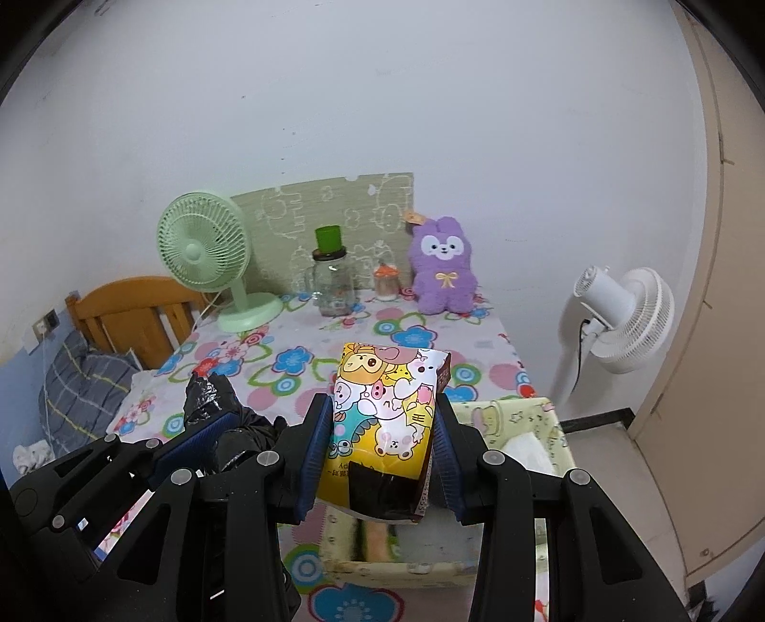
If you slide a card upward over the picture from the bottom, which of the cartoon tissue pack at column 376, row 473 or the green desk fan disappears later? the green desk fan
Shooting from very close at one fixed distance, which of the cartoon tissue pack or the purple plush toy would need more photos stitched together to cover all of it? the purple plush toy
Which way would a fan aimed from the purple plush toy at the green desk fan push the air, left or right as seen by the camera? left
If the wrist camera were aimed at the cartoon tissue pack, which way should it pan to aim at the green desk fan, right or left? left
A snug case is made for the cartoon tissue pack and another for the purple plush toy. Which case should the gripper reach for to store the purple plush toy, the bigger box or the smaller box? the bigger box
